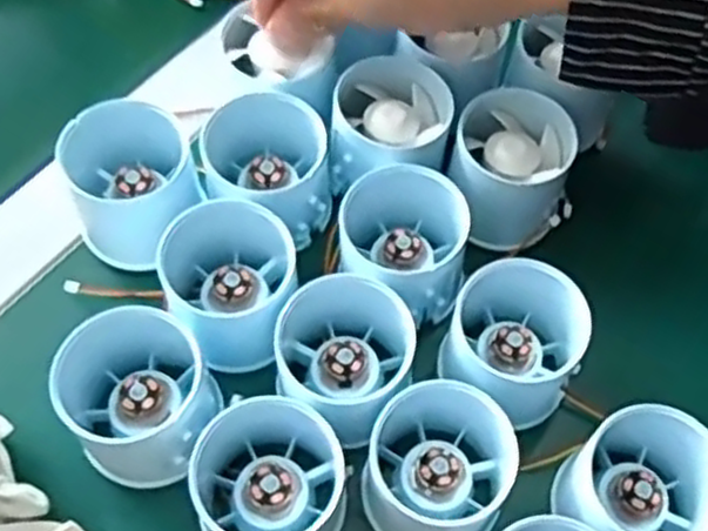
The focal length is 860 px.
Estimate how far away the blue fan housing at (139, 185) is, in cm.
36.5
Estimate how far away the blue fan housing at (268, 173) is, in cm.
37.3
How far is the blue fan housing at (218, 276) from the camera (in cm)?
34.8
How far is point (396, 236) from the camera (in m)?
0.337
